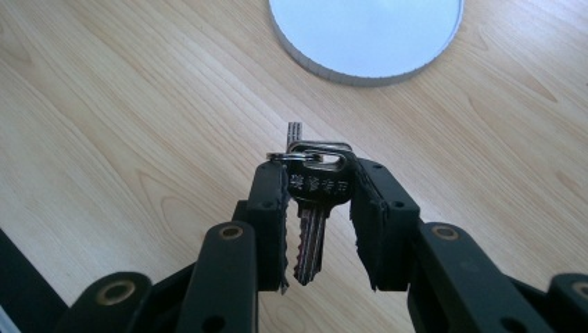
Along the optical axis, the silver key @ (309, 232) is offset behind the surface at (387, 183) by 2.2 cm.
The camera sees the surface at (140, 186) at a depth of 23.5 cm.
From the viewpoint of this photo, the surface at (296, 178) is 10.7 cm away.
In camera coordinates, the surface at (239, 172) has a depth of 23.8 cm.
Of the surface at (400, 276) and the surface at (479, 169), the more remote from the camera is the surface at (479, 169).
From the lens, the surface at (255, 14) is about 26.8 cm away.
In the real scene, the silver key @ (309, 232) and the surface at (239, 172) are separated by 13.9 cm, point to point.
